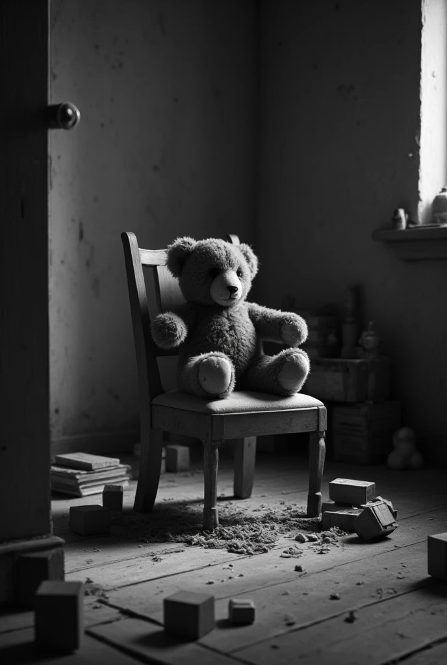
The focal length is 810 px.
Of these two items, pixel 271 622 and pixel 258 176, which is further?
pixel 258 176

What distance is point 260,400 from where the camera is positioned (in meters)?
2.49

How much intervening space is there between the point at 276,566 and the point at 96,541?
0.56m

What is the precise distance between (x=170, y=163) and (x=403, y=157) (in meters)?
1.12

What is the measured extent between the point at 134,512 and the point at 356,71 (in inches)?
93.2

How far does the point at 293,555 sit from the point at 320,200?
2.26m

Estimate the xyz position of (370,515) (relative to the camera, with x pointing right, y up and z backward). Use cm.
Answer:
(43, -53, -234)

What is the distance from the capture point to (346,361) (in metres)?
3.58

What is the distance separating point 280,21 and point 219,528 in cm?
284

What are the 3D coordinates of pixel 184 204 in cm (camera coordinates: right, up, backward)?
(-20, 64, -401)

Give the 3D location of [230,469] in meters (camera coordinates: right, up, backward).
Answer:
(0.03, -0.59, -3.48)

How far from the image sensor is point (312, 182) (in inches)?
161

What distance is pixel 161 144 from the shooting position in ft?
12.8

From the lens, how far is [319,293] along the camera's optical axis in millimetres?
4059

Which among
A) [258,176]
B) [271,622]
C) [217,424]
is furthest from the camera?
[258,176]

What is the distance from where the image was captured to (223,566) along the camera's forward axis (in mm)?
2107

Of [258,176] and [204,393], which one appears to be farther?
[258,176]

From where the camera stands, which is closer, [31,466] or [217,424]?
[31,466]

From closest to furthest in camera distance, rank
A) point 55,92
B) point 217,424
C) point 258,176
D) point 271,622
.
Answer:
point 271,622, point 217,424, point 55,92, point 258,176

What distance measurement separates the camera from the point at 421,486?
3.15 metres

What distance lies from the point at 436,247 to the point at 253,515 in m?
1.52

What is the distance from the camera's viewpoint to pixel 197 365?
247cm

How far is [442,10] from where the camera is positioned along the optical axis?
11.8 ft
